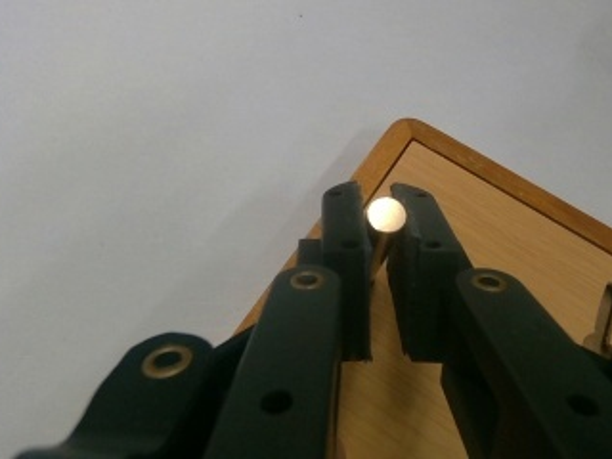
**Question:** Is there a small round metal peg in this image?
**Answer:** Yes

**Question:** what is the distance from camera to point column 538, row 67 minus the distance to point column 157, row 169
Report lengths in inches.
**Answer:** 1.6 inches

**Question:** Say the depth of point column 238, row 236. Report lengths in inches.
**Answer:** 5.5 inches

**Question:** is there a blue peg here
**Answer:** No

